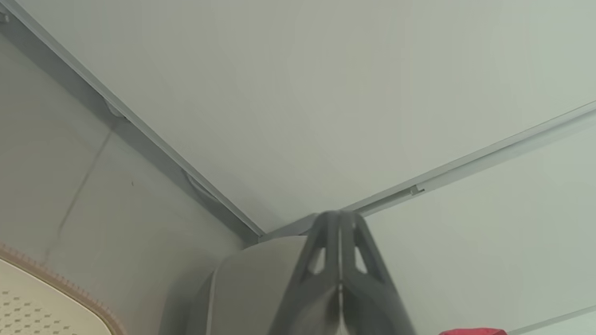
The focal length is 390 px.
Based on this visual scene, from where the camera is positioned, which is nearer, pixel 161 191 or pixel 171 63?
pixel 171 63

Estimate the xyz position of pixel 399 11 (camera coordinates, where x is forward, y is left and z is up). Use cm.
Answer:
(65.6, -17.3, 26.4)

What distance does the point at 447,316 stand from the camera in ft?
4.409

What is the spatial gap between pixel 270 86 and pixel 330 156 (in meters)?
0.209

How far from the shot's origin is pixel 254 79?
28.91 inches

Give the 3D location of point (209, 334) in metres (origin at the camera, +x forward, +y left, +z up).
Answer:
(0.604, 0.136, -0.260)

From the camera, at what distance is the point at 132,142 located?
0.814 meters

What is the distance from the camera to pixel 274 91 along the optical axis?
751 millimetres

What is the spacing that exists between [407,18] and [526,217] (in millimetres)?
687

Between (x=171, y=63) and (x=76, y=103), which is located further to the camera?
(x=76, y=103)

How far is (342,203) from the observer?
0.954 m

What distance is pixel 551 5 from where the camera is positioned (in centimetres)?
64.7

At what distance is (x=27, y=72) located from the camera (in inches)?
29.49

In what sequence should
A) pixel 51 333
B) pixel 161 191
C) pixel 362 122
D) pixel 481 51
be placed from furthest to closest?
pixel 161 191
pixel 362 122
pixel 481 51
pixel 51 333

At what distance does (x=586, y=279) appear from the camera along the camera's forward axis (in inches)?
47.69

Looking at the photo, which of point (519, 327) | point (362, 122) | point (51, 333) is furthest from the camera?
point (519, 327)

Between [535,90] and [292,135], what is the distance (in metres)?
0.512

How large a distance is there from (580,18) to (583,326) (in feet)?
4.154

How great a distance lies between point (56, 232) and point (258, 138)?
38.4 centimetres

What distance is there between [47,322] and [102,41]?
456 millimetres

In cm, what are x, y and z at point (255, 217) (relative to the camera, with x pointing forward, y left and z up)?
(98.0, 10.2, -12.5)

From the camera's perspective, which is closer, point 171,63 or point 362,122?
point 171,63

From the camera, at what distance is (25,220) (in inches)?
24.27
